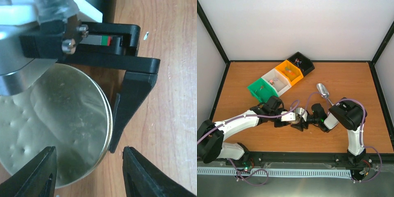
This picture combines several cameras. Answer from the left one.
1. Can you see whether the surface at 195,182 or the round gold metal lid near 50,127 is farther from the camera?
the surface at 195,182
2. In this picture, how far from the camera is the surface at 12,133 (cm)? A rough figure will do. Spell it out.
eleven centimetres
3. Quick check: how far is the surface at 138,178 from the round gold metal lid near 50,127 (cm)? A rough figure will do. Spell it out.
seven centimetres
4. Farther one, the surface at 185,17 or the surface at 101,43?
the surface at 185,17
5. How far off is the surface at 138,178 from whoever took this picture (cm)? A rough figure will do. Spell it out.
seven centimetres
